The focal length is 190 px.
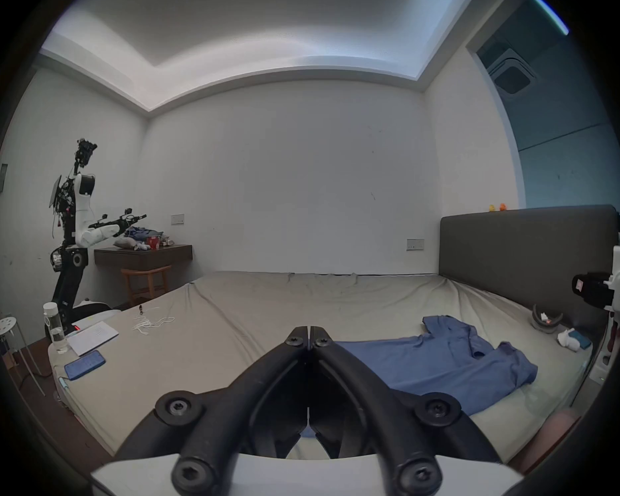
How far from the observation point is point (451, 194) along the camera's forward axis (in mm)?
1259

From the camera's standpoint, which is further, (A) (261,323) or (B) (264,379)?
(A) (261,323)

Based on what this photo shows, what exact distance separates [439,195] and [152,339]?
81.75 inches

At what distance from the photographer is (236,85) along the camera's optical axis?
4.468 feet

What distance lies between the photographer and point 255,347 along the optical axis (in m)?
0.513

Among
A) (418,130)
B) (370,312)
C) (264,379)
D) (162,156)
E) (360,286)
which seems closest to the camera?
(264,379)

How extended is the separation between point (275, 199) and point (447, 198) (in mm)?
1468

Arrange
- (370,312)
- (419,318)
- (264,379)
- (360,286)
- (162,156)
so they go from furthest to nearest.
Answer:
(162,156)
(360,286)
(370,312)
(419,318)
(264,379)

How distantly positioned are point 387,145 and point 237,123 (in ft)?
4.514

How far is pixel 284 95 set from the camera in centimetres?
139.3

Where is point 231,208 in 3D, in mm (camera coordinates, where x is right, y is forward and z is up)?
(-673, 1504, 336)

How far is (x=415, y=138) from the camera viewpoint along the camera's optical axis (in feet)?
4.445

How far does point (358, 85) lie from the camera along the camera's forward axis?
52.67 inches

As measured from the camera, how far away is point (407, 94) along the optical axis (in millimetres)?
1307

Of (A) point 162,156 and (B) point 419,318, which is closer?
(B) point 419,318

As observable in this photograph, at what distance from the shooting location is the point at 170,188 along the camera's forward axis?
1.516 meters

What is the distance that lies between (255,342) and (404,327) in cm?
53.8

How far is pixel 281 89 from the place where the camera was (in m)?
1.389

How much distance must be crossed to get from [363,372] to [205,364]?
526mm

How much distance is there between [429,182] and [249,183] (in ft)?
5.119

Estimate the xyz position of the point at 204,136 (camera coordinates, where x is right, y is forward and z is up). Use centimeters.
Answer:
(-102.7, 145.7, 109.0)

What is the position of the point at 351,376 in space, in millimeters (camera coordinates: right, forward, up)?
(16, 62, -50)

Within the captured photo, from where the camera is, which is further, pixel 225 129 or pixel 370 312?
pixel 225 129
